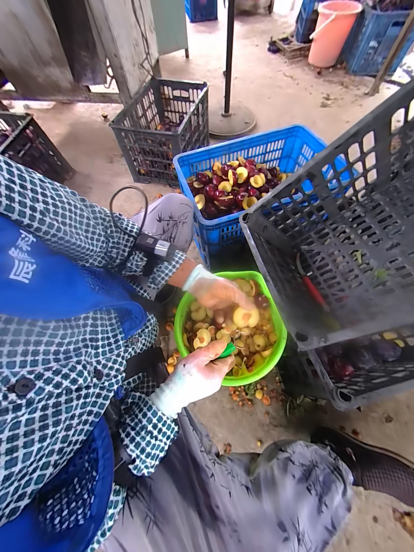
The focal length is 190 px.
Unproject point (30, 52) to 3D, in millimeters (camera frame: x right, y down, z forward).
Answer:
(-746, -946, 790)

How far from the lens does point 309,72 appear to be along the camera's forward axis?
1499 millimetres

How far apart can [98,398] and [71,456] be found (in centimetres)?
6.1

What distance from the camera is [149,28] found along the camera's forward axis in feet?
3.278

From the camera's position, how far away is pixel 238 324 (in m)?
0.370

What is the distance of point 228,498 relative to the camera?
25.8cm

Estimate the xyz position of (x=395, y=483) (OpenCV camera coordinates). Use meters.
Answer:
(0.400, 0.441, 0.398)

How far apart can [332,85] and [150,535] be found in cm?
242.0

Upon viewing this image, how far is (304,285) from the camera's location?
1.915ft

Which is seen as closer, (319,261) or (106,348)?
(106,348)

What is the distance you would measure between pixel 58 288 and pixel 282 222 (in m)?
0.537

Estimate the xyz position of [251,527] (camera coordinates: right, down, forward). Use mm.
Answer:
(57, 322, 239)

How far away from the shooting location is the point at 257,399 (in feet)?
1.968

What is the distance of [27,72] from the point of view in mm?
859

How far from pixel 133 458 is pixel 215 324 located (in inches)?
12.07

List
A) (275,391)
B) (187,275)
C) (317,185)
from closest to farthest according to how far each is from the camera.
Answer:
(187,275) → (317,185) → (275,391)

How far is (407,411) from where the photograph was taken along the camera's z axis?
0.554 m

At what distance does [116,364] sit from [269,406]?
539 mm

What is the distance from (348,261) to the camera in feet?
1.729

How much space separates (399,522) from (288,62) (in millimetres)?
2791

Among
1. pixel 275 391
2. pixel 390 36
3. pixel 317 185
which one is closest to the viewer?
pixel 317 185

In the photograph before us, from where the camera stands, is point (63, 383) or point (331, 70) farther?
point (331, 70)
